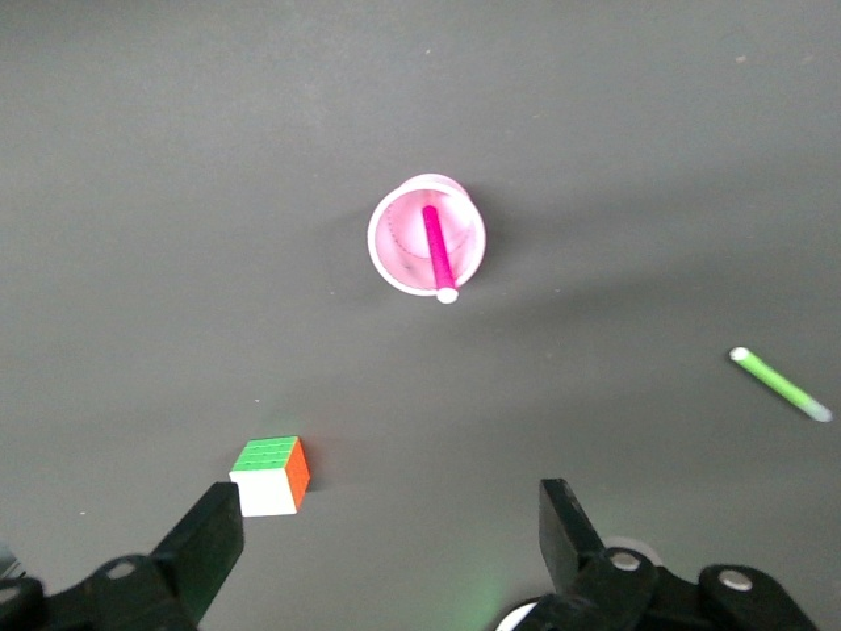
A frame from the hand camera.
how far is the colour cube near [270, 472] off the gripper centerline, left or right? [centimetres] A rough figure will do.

About 15 centimetres to the left, I think.

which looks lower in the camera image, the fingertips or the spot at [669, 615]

The spot at [669, 615] is lower in the camera image.

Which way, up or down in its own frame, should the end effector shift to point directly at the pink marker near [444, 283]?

Shift up.

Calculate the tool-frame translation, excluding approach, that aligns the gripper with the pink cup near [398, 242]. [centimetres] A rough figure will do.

Go 2 centimetres to the left and 11 centimetres up.

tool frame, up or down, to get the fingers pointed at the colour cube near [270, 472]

The gripper should go down.

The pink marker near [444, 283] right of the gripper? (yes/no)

yes

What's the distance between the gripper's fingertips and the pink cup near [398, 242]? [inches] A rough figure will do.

Around 14 inches, I'd say.

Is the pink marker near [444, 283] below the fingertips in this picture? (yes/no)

No.

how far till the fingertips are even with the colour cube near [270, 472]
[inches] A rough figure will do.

14 inches more.

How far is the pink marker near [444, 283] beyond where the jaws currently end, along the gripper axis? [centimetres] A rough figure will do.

Estimated 24 centimetres.

